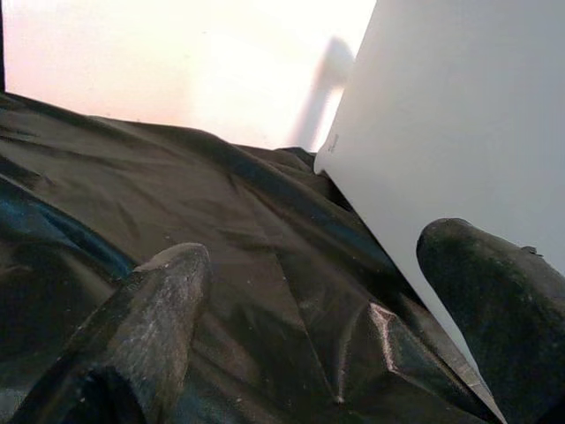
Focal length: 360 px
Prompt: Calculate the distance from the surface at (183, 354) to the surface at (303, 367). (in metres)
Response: 0.133 m

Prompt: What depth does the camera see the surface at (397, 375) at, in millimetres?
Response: 192 mm

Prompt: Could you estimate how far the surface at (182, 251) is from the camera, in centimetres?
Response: 9.1 cm

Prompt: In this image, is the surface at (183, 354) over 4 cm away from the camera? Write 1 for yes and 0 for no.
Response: 1

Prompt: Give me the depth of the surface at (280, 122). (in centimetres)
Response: 63.7 cm

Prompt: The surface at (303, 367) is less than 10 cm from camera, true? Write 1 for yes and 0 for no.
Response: 0

